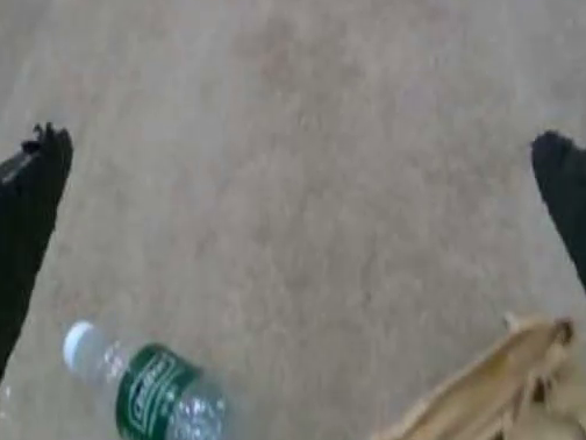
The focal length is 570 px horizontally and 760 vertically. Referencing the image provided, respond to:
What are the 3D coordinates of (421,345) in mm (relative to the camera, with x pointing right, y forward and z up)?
(91, 418, -66)

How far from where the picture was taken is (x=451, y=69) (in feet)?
1.73

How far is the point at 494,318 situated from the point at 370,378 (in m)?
0.09

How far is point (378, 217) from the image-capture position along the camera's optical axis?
477 mm

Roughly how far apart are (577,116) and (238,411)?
31.9 cm

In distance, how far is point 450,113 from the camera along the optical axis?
503 mm

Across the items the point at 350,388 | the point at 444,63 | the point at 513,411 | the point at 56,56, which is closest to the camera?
the point at 513,411

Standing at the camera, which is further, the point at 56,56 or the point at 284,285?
the point at 56,56

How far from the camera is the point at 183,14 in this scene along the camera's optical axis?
0.71m

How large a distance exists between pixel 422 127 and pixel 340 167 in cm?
7.7

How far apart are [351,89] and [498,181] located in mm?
159

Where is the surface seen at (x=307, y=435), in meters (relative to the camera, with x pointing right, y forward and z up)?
(0.009, 0.413, -0.114)

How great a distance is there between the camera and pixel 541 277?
413mm

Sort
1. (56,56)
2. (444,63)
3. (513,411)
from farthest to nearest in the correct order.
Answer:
(56,56) > (444,63) > (513,411)

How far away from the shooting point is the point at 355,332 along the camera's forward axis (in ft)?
1.44

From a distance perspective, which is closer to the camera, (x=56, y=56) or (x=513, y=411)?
(x=513, y=411)

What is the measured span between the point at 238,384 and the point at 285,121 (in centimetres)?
20.7

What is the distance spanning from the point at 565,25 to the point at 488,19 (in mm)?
65

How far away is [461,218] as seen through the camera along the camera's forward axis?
0.45 m

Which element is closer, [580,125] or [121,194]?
[580,125]

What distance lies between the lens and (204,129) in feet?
1.95

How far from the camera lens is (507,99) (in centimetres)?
49.0

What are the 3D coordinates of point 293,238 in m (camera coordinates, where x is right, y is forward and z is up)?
(0.000, 0.494, -0.011)
